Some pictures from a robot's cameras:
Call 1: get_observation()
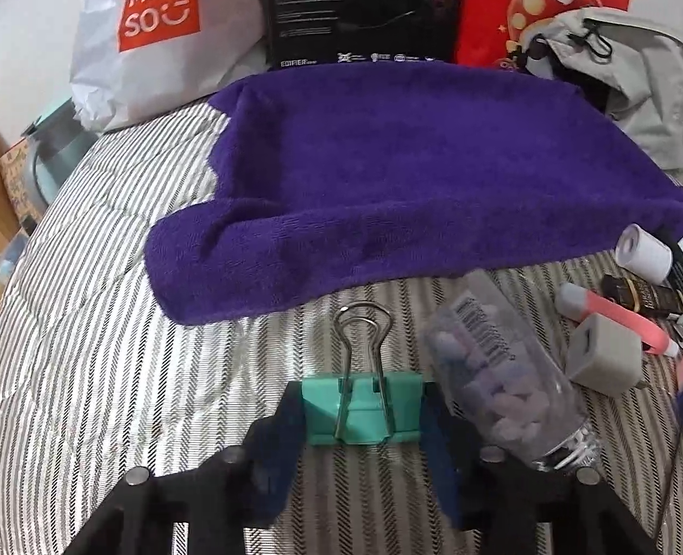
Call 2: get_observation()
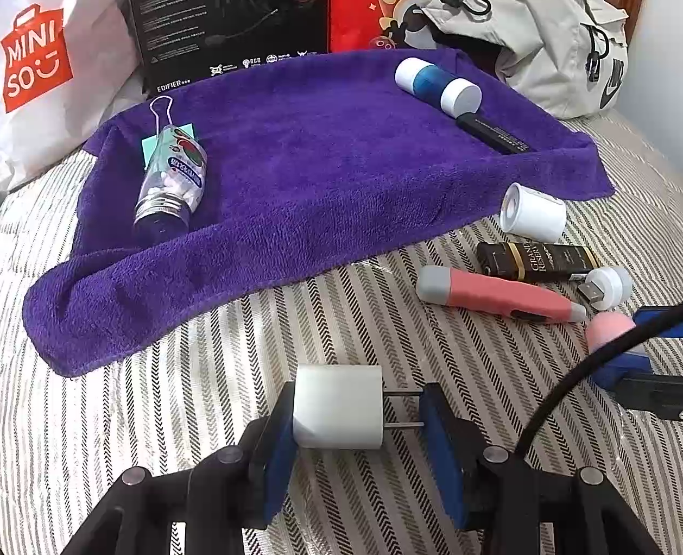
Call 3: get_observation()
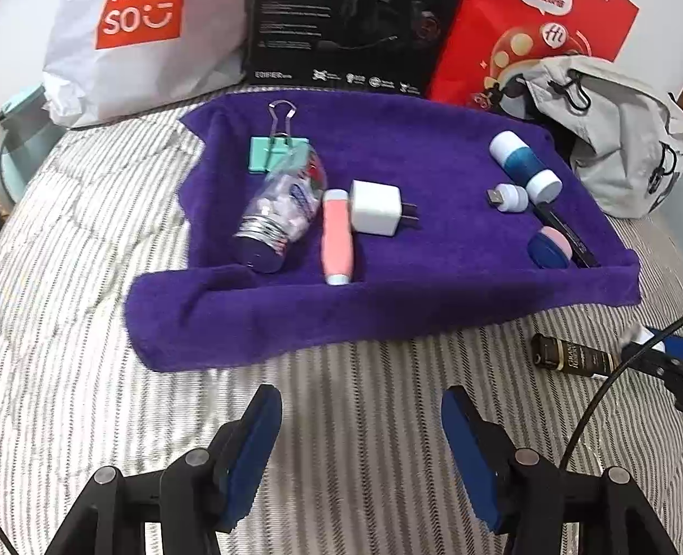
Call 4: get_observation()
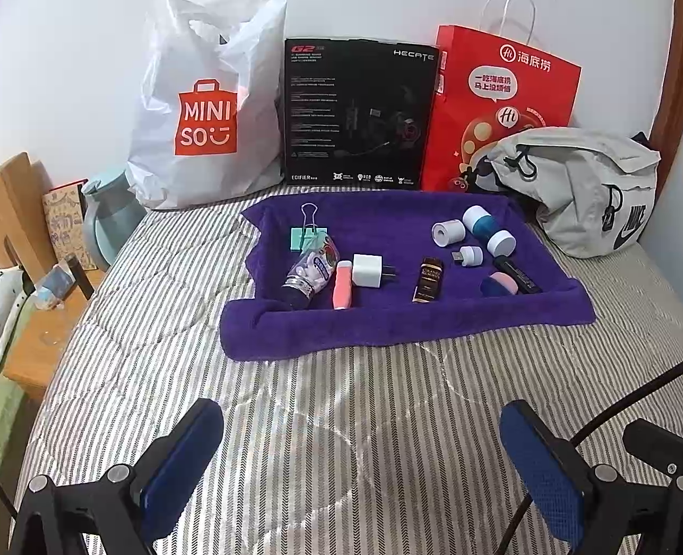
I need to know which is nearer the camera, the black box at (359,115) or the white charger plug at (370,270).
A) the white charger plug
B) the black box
A
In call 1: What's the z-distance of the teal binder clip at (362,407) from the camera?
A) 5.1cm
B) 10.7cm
B
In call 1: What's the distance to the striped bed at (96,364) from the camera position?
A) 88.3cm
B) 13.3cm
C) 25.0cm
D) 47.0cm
B
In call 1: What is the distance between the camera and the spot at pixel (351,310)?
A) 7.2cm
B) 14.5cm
B
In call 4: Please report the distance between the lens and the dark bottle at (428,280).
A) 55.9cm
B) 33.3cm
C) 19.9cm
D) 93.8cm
B
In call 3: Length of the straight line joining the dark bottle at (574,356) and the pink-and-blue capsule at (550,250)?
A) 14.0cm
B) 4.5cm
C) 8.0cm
C
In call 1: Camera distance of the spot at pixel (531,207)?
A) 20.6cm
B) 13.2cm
B
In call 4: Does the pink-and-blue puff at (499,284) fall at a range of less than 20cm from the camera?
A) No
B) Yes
A
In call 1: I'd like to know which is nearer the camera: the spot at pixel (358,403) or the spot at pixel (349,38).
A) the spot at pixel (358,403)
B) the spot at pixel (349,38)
A
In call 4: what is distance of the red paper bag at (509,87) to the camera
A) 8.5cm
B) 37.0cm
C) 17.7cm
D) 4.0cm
B
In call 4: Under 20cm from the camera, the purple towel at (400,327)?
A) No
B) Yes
A
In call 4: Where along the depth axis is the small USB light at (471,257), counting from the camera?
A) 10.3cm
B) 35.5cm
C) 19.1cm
B
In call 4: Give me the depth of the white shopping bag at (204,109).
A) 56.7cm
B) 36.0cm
B
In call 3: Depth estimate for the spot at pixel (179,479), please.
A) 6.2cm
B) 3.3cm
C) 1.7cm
A
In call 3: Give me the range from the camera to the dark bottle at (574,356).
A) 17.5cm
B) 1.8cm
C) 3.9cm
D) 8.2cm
A
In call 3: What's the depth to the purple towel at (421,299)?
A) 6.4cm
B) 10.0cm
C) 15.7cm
C
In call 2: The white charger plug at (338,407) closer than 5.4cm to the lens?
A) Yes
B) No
B
